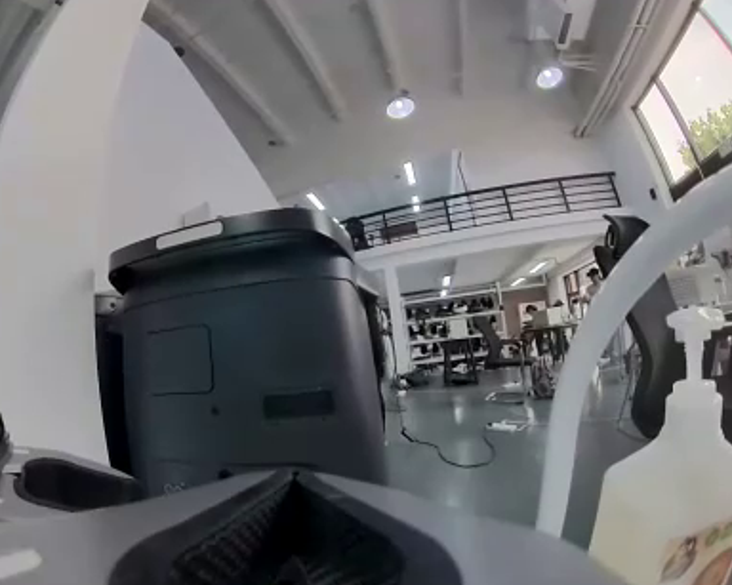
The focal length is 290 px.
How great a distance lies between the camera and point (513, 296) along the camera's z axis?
5603 mm

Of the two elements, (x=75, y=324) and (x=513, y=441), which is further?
(x=513, y=441)

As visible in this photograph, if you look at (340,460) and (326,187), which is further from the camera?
(326,187)

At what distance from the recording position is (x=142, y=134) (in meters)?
1.446

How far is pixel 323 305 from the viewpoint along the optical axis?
487 mm

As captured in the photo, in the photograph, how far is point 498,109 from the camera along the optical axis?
16.682ft

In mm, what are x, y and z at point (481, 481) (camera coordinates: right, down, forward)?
(698, 1026, 1420)

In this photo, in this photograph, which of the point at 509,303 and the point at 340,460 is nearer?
the point at 340,460

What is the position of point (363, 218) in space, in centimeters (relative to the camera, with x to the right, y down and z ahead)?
(-3.5, -157.8, 615.1)

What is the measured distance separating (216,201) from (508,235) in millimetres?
4964

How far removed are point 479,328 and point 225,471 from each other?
3306 mm

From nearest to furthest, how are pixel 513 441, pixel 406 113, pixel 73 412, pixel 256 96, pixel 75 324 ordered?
pixel 73 412, pixel 75 324, pixel 513 441, pixel 256 96, pixel 406 113

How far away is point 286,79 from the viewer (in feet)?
14.476

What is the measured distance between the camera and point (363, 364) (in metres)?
0.509

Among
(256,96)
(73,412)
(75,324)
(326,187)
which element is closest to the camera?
(73,412)

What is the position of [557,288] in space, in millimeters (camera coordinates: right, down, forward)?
(3596, -141, 5168)

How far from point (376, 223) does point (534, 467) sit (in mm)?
5302

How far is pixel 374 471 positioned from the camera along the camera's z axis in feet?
1.512

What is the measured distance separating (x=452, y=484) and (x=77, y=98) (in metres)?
2.169

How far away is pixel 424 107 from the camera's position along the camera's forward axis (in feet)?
17.136

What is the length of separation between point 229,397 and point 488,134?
21.132 ft

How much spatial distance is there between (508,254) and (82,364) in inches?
242.39

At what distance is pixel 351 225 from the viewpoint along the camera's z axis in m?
6.189
